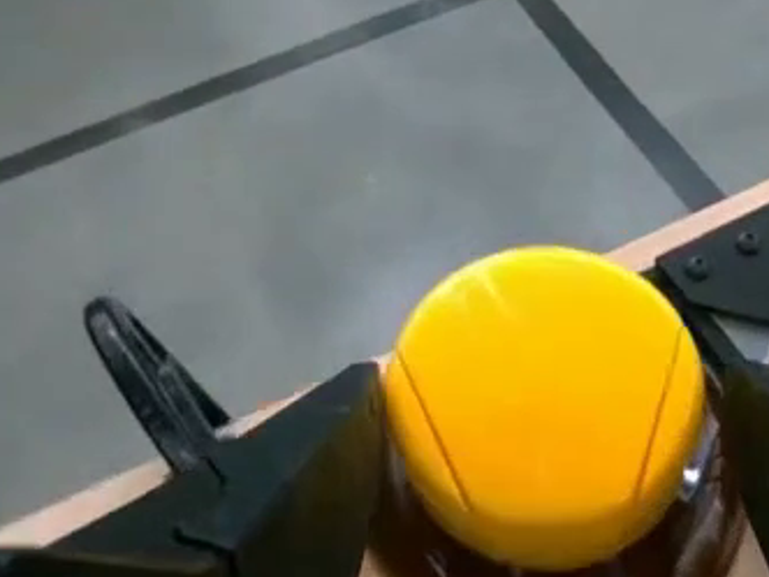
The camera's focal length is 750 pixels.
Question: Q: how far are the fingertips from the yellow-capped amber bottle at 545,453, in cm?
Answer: 1.4 cm

